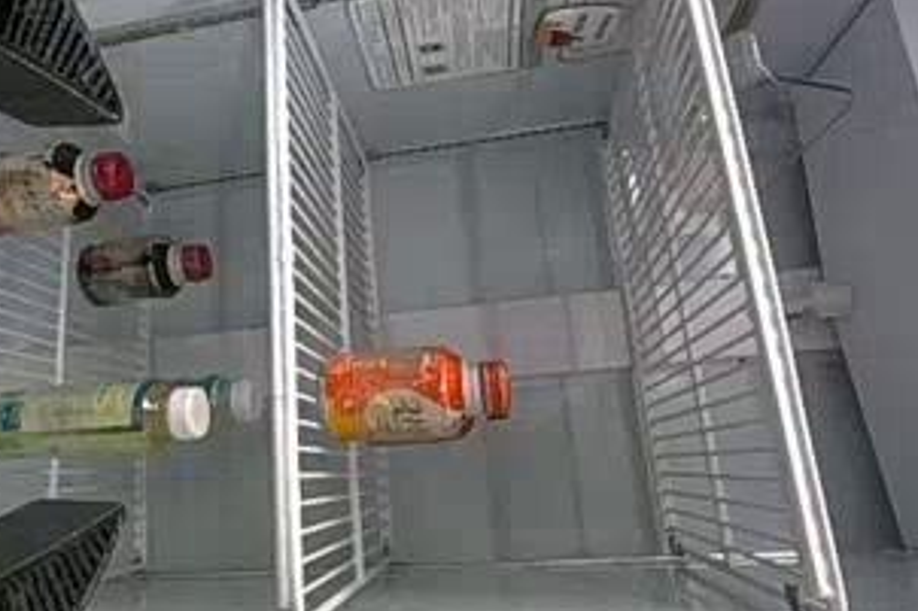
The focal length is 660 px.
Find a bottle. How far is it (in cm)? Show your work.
Location: (408, 393)
Endpoints: (326, 395), (509, 395)
Apparent size = 509 - 326 = 183 px
True size ≈ 12.8 cm
Depth = focal length * true size / apparent size = 660 * 12.8 / 183 = 46.2 cm
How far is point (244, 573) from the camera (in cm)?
71.2
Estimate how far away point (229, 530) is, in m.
0.750
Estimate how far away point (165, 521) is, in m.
0.767
